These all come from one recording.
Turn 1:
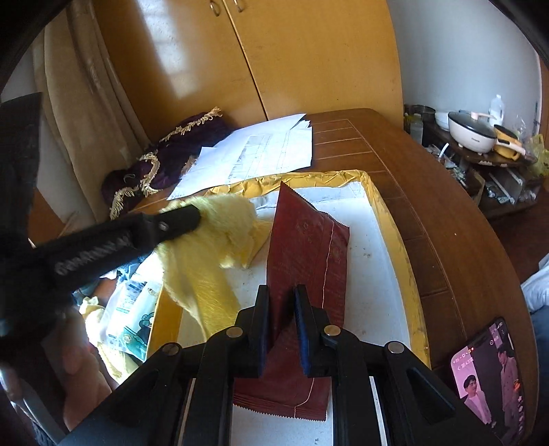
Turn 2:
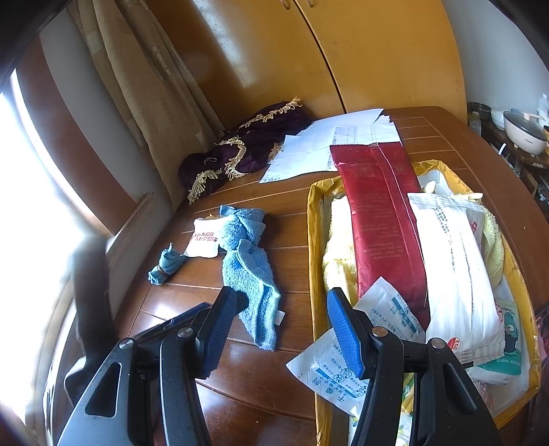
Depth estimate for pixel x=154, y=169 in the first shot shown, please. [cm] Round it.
42 centimetres.
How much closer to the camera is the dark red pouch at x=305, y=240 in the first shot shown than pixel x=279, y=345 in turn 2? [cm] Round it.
4 centimetres.
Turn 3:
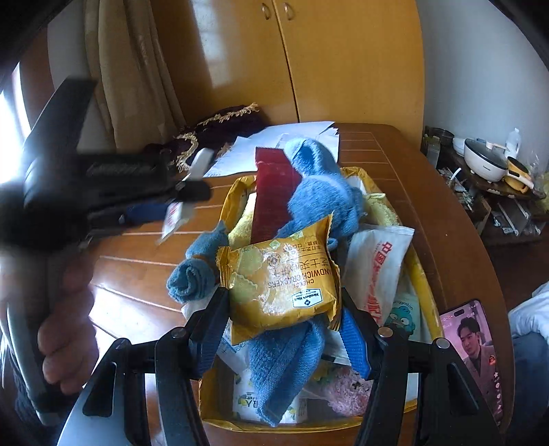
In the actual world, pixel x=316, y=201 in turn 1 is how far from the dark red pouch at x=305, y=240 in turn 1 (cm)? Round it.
11 centimetres.
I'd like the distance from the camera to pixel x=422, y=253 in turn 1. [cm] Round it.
17 centimetres.
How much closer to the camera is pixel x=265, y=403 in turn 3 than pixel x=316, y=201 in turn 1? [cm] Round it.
15 centimetres.
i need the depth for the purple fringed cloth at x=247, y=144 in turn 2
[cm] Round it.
48 centimetres.
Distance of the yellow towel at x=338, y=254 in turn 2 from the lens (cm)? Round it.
17 centimetres.
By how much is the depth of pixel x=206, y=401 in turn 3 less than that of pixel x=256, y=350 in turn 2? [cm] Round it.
8 centimetres.
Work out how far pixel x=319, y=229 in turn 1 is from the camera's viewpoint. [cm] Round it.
17 centimetres.
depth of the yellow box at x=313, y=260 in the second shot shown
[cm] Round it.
18 centimetres.
